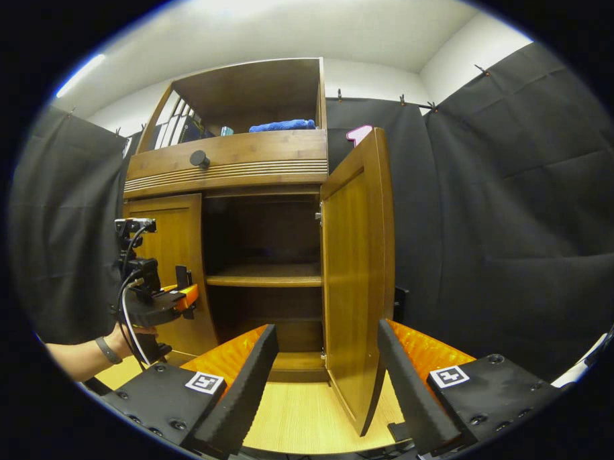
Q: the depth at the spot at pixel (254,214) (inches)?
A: That's 30.0 in.
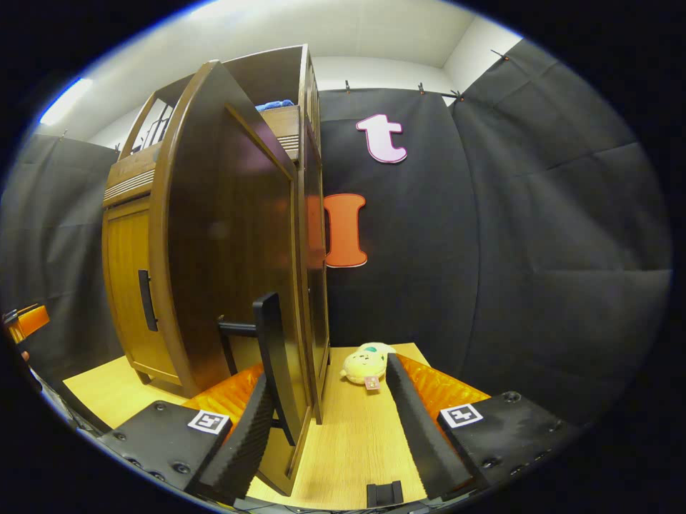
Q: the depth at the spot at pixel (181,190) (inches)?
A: That's 4.9 in.
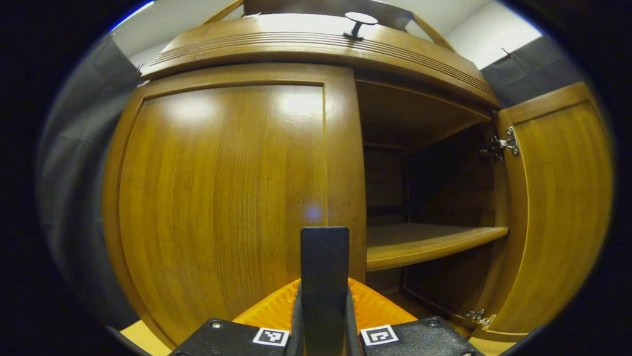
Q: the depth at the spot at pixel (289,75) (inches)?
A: That's 6.7 in.
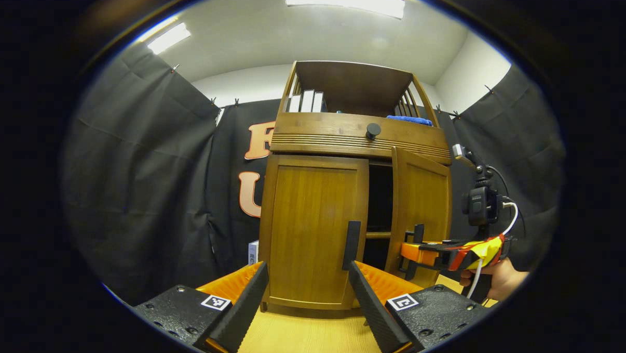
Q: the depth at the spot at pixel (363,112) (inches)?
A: That's 37.8 in.
